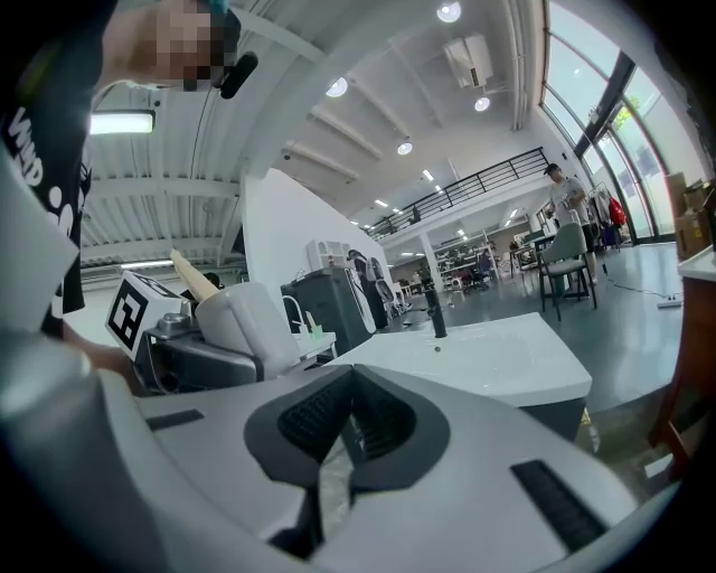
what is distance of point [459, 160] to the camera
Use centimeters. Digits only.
451.1

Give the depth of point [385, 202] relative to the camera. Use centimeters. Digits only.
685.2

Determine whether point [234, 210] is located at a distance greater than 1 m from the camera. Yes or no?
yes

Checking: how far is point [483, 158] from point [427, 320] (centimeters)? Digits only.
579.9

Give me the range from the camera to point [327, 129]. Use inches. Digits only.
162.8

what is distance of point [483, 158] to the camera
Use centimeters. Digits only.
399.2

